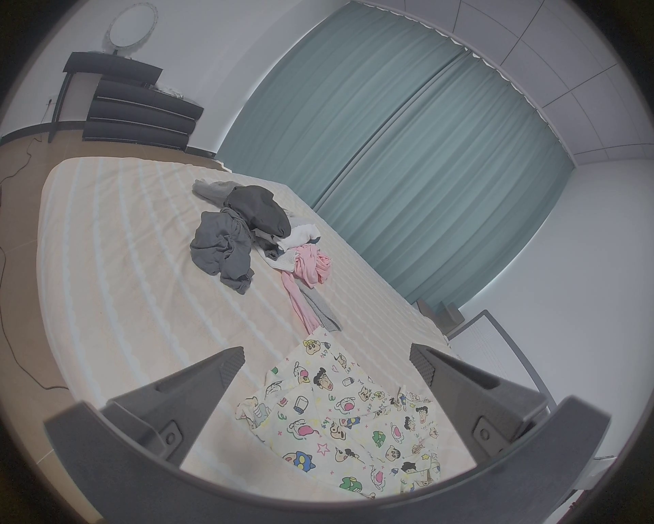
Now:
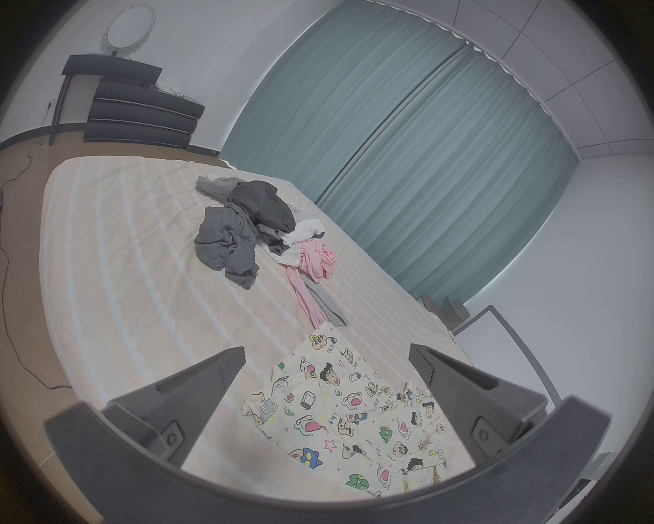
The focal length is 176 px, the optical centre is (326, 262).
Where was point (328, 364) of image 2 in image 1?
[321, 369]
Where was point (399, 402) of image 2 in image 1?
[392, 407]
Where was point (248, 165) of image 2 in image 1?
[245, 168]
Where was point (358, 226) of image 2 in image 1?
[354, 230]
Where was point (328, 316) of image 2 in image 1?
[323, 321]
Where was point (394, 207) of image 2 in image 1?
[390, 212]
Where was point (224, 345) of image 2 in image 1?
[220, 348]
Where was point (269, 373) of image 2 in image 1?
[263, 378]
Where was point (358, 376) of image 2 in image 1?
[351, 380]
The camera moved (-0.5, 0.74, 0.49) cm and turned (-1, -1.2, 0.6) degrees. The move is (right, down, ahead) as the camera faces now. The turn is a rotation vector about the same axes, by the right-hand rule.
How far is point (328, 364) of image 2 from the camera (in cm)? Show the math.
Same point in image 1: (321, 369)
Lens distortion: too large to triangulate
Estimated depth ≈ 37.0 cm
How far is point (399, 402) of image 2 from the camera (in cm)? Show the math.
Same point in image 1: (392, 407)
Lens distortion: too large to triangulate
Estimated depth ≈ 39.7 cm
